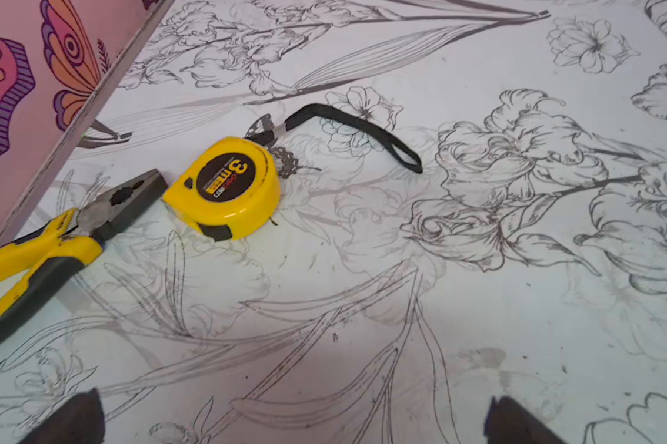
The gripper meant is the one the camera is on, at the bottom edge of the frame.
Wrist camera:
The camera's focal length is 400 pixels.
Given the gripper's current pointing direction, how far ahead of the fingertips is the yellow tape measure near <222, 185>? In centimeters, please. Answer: 13.6 centimeters
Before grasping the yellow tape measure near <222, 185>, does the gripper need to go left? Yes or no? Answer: yes
